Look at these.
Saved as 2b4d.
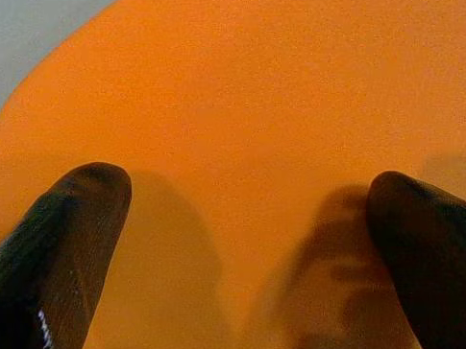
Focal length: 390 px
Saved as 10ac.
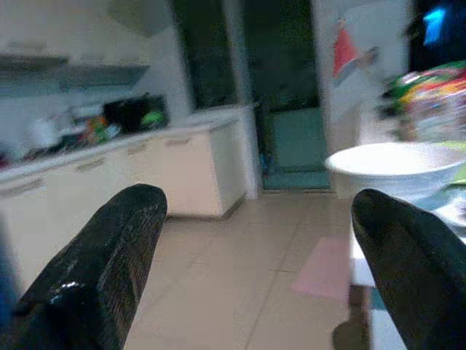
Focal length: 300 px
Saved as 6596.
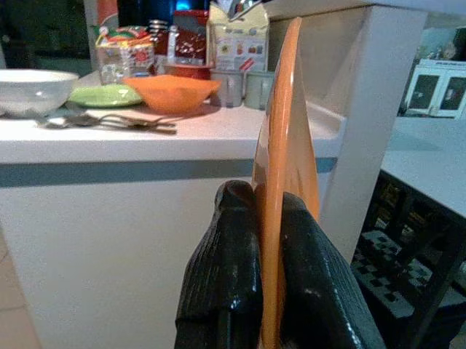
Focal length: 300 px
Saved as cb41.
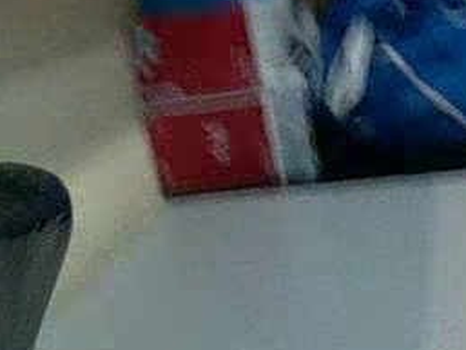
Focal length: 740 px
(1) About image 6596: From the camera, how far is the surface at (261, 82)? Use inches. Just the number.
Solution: 26.0
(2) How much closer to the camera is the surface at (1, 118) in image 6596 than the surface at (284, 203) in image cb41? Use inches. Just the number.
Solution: 11.6
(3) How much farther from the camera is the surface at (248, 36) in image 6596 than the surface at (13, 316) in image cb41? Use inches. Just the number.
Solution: 25.2
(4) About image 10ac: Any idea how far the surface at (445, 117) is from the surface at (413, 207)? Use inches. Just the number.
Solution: 25.1
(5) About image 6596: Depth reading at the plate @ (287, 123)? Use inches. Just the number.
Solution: 2.9
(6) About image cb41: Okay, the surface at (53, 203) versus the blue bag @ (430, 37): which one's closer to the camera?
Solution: surface at (53, 203)
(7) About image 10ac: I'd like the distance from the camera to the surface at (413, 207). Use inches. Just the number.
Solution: 3.1
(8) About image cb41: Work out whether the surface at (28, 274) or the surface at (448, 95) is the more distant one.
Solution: surface at (448, 95)
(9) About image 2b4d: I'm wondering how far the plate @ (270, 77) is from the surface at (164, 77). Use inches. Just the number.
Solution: 1.3
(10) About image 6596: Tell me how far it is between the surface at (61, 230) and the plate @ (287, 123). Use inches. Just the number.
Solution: 20.5
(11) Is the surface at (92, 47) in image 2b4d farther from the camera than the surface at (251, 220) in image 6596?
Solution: Yes.
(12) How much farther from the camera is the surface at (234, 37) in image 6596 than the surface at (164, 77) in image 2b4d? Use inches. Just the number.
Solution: 23.6
